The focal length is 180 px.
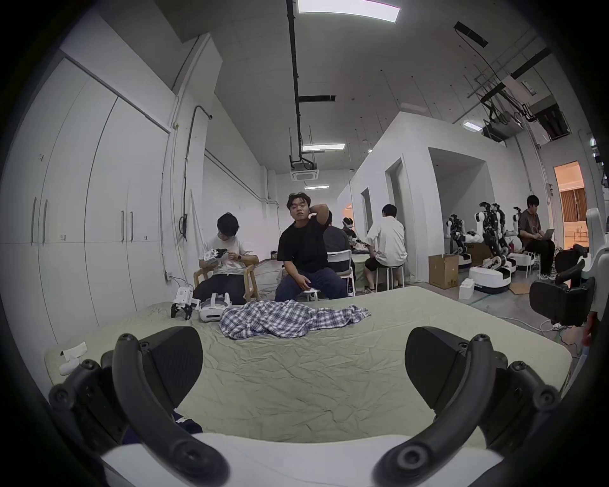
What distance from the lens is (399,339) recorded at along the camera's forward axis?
21.33 inches

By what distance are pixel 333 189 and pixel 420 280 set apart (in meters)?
7.117

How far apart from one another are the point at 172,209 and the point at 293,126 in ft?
19.416

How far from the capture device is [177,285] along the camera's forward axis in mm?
1757

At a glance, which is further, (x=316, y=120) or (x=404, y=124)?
(x=316, y=120)

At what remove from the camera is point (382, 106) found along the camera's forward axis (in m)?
4.685

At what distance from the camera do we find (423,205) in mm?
2472

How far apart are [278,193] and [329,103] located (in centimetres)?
573.4

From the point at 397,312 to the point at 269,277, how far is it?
170.66 inches

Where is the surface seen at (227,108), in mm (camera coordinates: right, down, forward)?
(-2449, -4342, 4337)

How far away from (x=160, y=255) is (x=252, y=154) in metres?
7.669

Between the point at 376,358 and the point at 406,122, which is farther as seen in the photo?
the point at 406,122

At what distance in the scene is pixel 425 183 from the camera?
96.43 inches

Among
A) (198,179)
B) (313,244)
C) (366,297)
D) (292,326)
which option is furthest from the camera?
(198,179)

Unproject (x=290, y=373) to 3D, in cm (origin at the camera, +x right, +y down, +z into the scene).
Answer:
(-4.3, 38.8, 45.1)

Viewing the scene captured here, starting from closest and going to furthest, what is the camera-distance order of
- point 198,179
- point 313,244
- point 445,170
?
point 313,244 → point 198,179 → point 445,170

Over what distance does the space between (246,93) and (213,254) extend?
516.4cm

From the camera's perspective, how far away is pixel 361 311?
85.3 cm

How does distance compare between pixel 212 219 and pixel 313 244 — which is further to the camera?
pixel 212 219

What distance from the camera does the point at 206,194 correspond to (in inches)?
149.20

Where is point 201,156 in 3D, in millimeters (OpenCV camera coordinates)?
(-1674, -1421, 2397)

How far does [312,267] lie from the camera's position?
155.9 cm

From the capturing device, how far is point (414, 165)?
252.3cm
